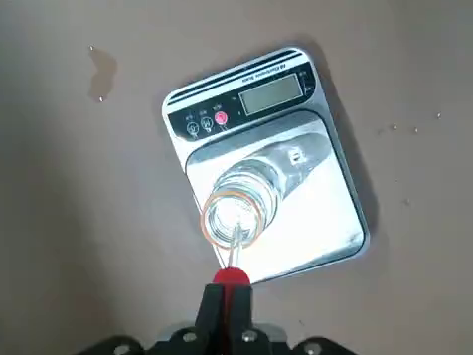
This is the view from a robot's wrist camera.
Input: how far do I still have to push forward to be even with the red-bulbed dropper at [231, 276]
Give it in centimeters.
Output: 0.6
